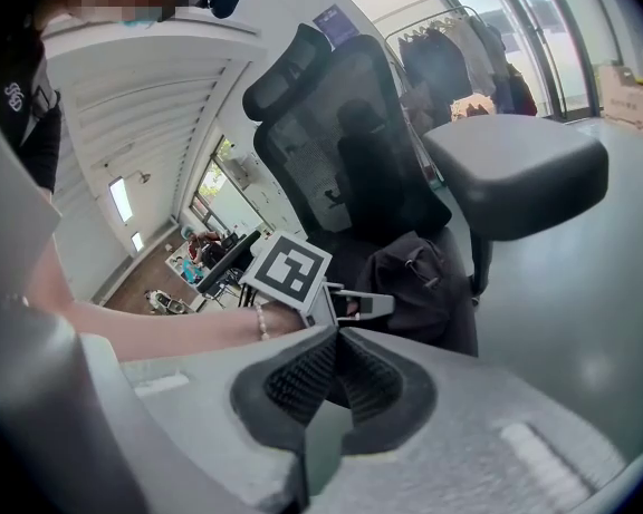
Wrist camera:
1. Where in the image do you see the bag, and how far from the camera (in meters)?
(421, 275), 0.224 m
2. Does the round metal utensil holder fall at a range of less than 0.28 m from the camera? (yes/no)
I can't tell, because I don't see any round metal utensil holder.
